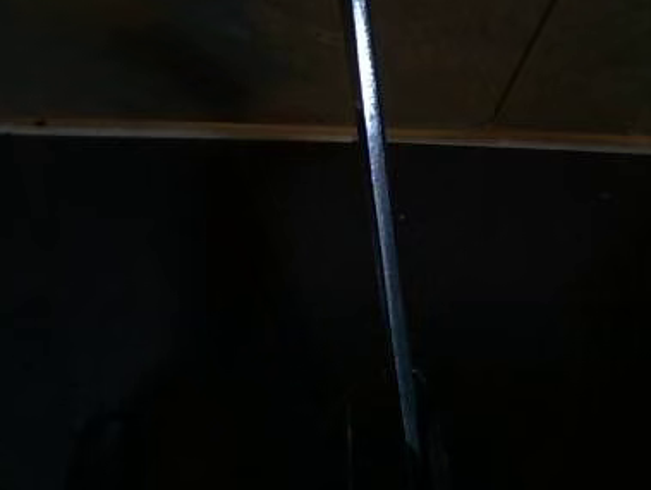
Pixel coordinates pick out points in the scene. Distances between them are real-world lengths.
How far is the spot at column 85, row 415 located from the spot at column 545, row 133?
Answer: 0.507 m
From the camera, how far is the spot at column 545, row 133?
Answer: 0.638 m
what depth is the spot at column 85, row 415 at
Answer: 0.652 m
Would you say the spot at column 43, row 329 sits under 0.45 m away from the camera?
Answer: nope
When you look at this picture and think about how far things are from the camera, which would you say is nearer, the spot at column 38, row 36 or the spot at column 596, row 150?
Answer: the spot at column 38, row 36
